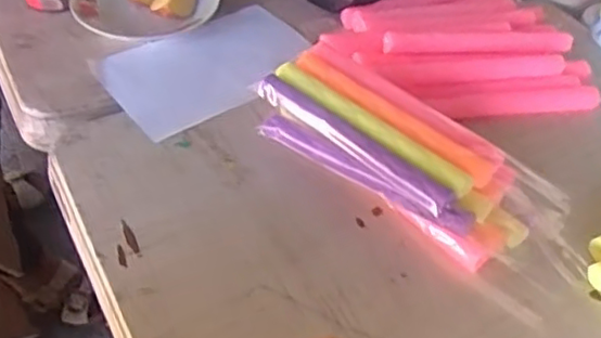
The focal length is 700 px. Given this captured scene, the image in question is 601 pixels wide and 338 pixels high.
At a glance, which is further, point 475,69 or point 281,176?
point 475,69

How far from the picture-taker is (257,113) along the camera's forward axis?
2.034ft

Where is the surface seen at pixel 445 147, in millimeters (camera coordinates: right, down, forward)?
(111, -16, 533)

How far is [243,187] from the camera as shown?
1.902 ft

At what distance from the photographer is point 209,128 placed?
0.621 m

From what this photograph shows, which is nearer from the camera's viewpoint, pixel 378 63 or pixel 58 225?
pixel 378 63

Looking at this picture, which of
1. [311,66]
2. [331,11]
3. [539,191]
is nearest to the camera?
[539,191]

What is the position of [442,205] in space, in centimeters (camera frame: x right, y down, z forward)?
(10.2, 2.6, 50.1)

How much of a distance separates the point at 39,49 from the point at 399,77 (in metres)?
0.353

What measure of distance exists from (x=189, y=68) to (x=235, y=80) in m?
0.048

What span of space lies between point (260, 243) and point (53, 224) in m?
1.012

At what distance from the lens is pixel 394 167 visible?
1.726ft

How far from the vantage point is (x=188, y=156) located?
59.7 centimetres

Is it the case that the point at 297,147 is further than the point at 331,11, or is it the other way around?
the point at 331,11

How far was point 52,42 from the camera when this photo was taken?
2.283ft

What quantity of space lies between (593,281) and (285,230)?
0.235m

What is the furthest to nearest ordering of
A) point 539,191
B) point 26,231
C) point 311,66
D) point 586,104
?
point 26,231 → point 586,104 → point 311,66 → point 539,191

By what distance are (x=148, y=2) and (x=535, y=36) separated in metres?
0.402

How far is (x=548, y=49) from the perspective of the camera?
69.2cm

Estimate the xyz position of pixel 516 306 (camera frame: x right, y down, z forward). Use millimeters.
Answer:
(157, 100, 502)

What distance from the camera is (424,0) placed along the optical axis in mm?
749

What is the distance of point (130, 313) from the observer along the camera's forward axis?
1.576 feet

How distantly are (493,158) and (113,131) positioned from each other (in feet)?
1.067
